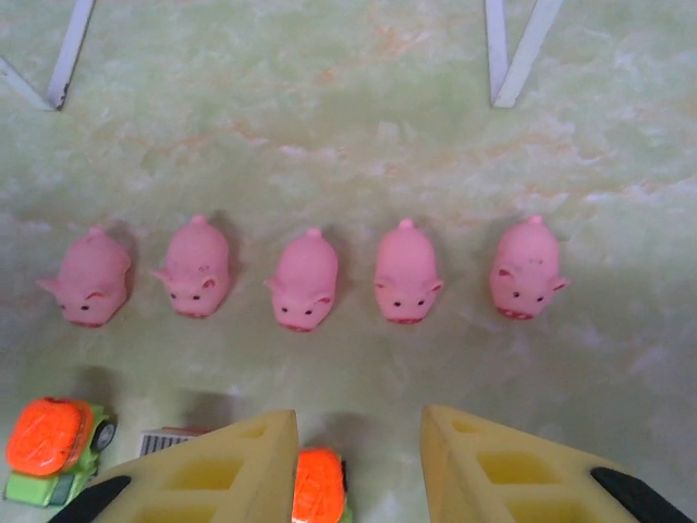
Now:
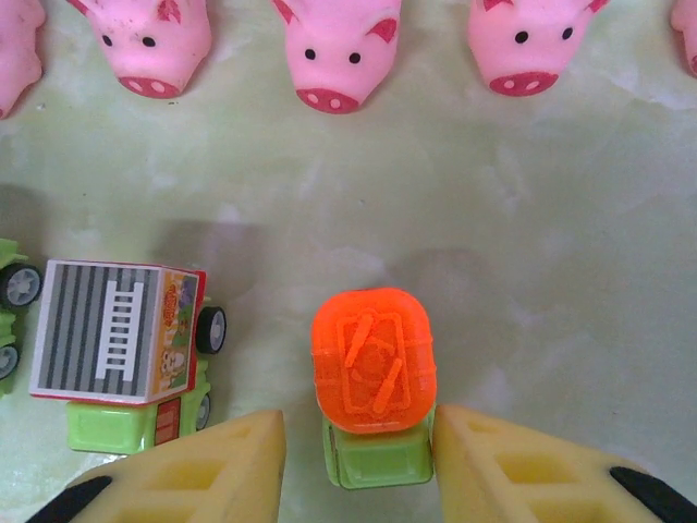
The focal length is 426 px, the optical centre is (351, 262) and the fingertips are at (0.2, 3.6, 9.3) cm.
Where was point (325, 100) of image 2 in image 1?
[292, 329]
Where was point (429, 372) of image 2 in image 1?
[338, 498]
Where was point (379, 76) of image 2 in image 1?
[323, 315]
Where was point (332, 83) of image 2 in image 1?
[296, 322]
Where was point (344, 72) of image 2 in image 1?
[302, 318]
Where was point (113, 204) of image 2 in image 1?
[163, 381]
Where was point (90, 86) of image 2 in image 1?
[154, 306]
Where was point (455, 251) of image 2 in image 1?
[368, 416]
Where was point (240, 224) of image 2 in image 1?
[239, 396]
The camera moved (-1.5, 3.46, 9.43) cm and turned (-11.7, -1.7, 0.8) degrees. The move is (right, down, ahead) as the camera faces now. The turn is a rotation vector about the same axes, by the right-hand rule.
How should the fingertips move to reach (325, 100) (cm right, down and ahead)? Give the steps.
Match in image 1: (292, 329)
Lens distortion: small
Without the rotation = (292, 329) rotated by (11.7, 1.7, -0.8) degrees = (306, 242)
Shift in y = 242 - 100 = 142 px
Pixels from centre = 242 - 262 = -20 px
Depth = (focal length * move down - pixels from centre * move ahead) / shift = (426 * 3.46 - (-20) * 9.43) / 142 = (1473.96 - (-188.6)) / 142 = 1662.56 / 142 = 11.7 cm
Right of the camera = (x - centre x) * depth / focal length = (325 - 351) * 11.7 / 426 = -0.7 cm
Down from the camera = (y - centre y) * depth / focal length = (100 - 262) * 11.7 / 426 = -4.4 cm
From the fingertips = (right, down, depth) - fingertips = (-0.7, -4.4, 11.7) - (0.2, 3.6, 9.3) = (-0.9, -8.0, 2.4) cm
Would the fingertips close on that exact spot? no
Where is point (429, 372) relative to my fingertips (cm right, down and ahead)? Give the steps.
Match in image 1: (338, 498)
Lens distortion: small
Without the rotation = (338, 498) rotated by (11.7, 1.7, -0.8) degrees = (354, 395)
Shift in x = 354 - 429 = -75 px
Pixels from centre = 354 - 351 = 3 px
Depth = (focal length * move right - pixels from centre * move ahead) / shift = (426 * (-1.5) - 3 * 9.43) / (-75) = (-639 - 28.29) / (-75) = -667.29 / (-75) = 8.9 cm
Right of the camera = (x - centre x) * depth / focal length = (429 - 351) * 8.9 / 426 = 1.6 cm
Down from the camera = (y - centre y) * depth / focal length = (372 - 262) * 8.9 / 426 = 2.3 cm
From the fingertips = (right, down, depth) - fingertips = (1.6, 2.3, 8.9) - (0.2, 3.6, 9.3) = (1.4, -1.3, -0.4) cm
Would the fingertips close on that exact spot? maybe
